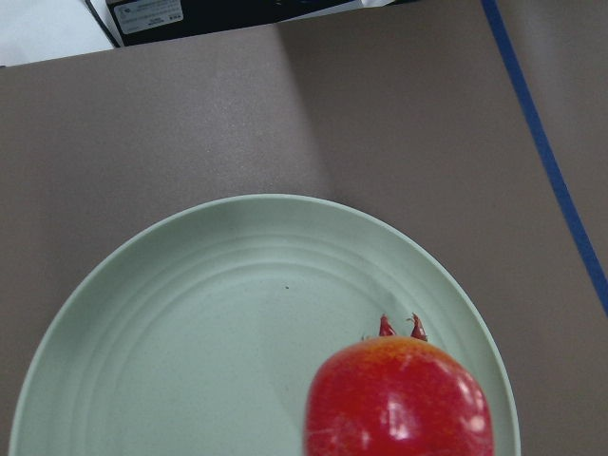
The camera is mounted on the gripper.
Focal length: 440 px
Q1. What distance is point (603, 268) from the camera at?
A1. 26.9 centimetres

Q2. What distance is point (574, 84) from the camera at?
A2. 30.4 centimetres

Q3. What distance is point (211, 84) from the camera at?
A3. 27.7 centimetres

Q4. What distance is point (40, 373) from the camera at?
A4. 19.6 centimetres

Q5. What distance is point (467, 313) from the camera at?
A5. 22.4 centimetres

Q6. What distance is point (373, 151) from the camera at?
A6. 27.5 centimetres

